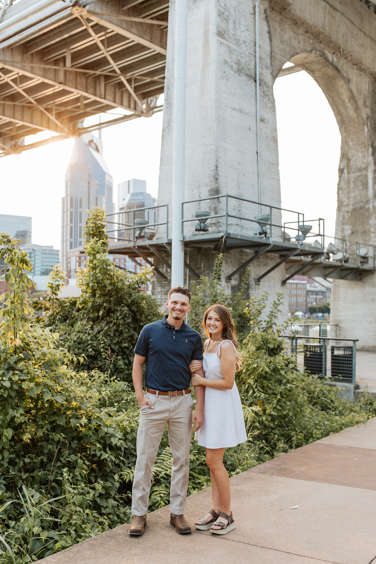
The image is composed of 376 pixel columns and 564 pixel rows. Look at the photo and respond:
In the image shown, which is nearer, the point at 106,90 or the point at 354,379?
the point at 354,379

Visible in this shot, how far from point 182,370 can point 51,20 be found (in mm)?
17697

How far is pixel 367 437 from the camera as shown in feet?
25.2

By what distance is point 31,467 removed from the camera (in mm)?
4703

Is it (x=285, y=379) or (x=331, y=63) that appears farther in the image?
(x=331, y=63)

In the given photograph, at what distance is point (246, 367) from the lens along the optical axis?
7957mm

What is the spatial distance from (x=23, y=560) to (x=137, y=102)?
2403 centimetres

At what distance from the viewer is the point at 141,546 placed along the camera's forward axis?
12.3 feet

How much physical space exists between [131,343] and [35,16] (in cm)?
1401

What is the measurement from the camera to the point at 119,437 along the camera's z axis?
552 centimetres

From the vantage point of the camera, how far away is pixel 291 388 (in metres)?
7.82

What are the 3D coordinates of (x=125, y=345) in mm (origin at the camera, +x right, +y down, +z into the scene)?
(-1236, 1255, 9758)

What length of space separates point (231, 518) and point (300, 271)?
1600cm

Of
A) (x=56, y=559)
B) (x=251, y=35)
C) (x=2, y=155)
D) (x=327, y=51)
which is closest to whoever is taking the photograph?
(x=56, y=559)

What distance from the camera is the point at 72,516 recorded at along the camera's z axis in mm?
4262

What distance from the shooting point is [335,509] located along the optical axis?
457 cm

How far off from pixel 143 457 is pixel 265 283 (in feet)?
38.9

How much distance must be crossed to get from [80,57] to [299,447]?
20586 mm

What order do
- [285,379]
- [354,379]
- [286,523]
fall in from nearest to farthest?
[286,523], [285,379], [354,379]

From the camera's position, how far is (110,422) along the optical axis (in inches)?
215

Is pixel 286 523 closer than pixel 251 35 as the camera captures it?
Yes

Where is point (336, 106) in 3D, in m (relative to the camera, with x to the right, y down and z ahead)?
(6.97, -8.23, 23.23)

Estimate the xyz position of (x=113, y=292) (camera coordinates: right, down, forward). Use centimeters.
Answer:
(-155, 22, 1030)
